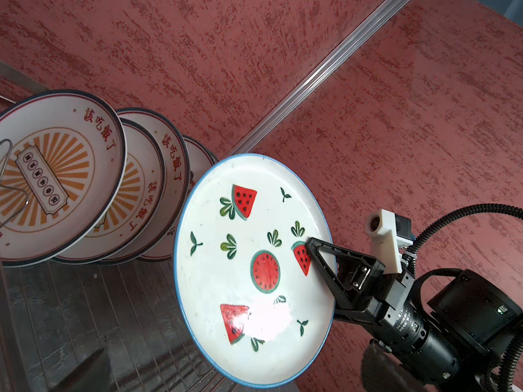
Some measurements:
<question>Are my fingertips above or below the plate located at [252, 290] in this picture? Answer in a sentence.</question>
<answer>The fingertips appear below the plate located at [252, 290] in the picture.</answer>
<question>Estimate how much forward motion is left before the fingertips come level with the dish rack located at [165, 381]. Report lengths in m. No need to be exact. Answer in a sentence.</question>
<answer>Along where the gripper points, the separation between its tips and the dish rack located at [165, 381] is 0.15 meters.</answer>
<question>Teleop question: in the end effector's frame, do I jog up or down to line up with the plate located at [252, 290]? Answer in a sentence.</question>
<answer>For pointing at the plate located at [252, 290], the required vertical shift in gripper coordinates is down.</answer>
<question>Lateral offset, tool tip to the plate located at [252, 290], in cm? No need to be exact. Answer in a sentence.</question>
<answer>Seen from the wrist camera, the plate located at [252, 290] is offset from the fingertips by 2 centimeters to the right.</answer>
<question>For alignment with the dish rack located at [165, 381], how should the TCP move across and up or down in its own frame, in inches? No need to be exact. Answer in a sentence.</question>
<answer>The sideways and vertical offset from the gripper's axis to the dish rack located at [165, 381] is 4 inches to the left and 10 inches down.</answer>
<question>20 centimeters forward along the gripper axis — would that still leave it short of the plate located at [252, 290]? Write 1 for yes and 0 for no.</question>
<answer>0</answer>
